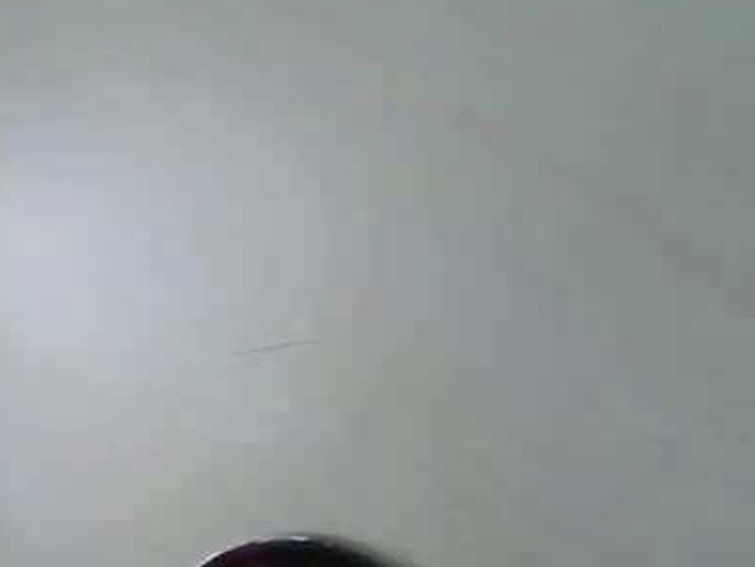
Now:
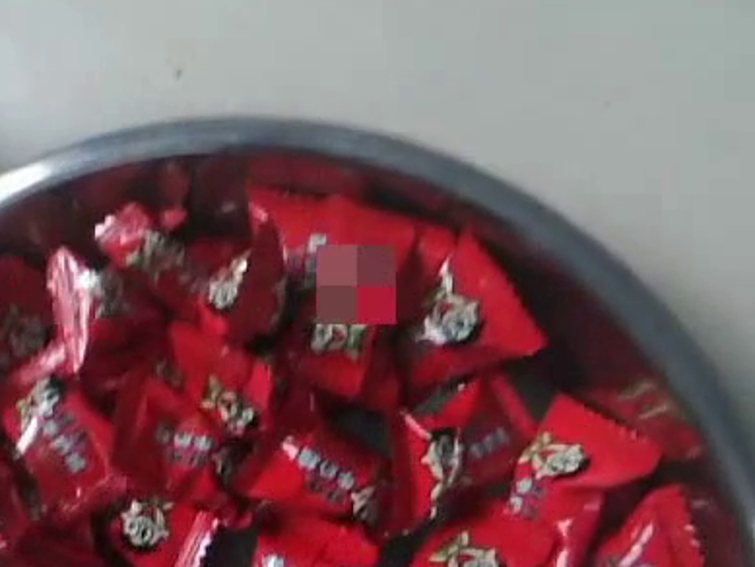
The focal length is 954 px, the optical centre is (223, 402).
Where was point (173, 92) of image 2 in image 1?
out of view
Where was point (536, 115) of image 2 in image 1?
out of view
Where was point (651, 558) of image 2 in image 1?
out of view
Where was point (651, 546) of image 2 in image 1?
out of view
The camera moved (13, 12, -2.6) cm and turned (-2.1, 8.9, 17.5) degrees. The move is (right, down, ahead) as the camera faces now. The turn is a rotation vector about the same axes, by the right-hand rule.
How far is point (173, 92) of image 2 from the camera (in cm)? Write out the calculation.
Match in image 1: out of view, so can't triangulate
Estimated depth: about 26.3 cm
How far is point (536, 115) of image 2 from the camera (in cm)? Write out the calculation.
Match in image 1: out of view, so can't triangulate
Estimated depth: about 23.8 cm
